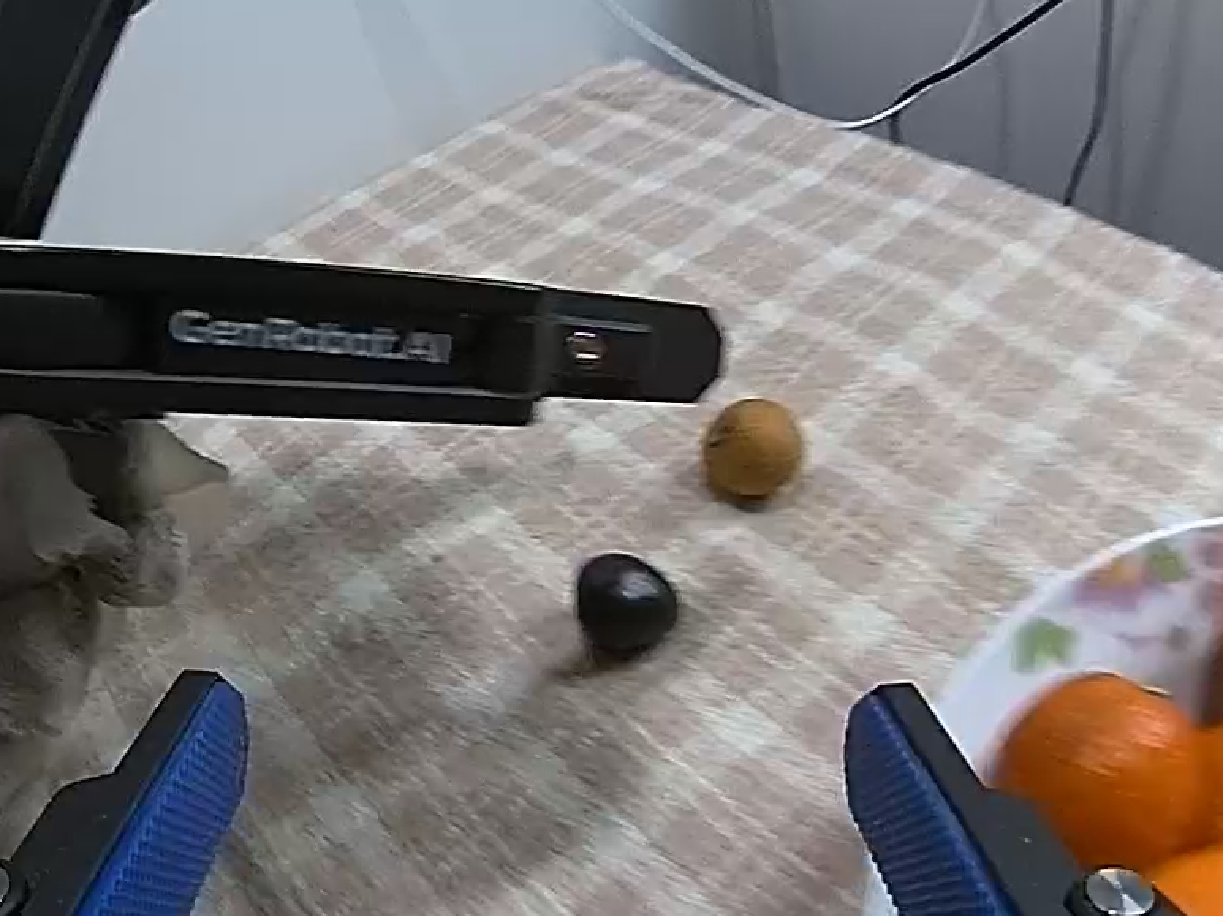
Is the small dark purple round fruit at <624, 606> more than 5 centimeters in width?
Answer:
No.
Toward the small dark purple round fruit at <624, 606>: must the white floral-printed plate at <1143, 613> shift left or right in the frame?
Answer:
Left.
